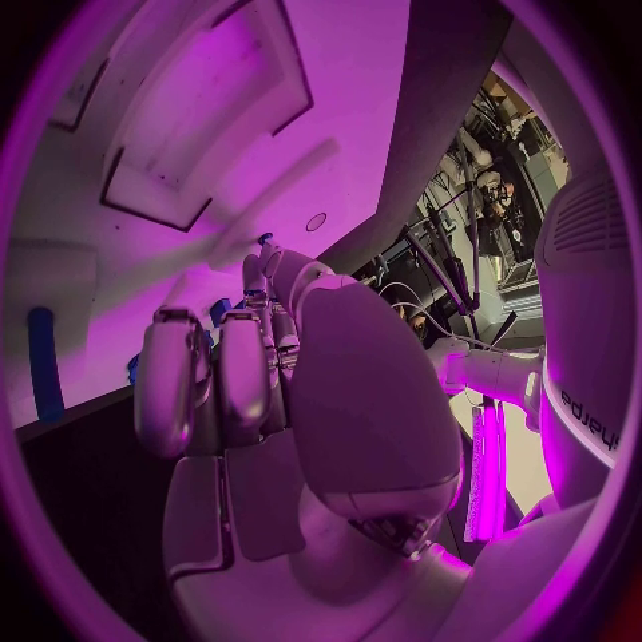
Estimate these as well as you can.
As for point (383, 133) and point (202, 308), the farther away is point (202, 308).
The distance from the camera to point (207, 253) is 0.111 meters.
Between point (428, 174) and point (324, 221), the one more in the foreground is point (324, 221).
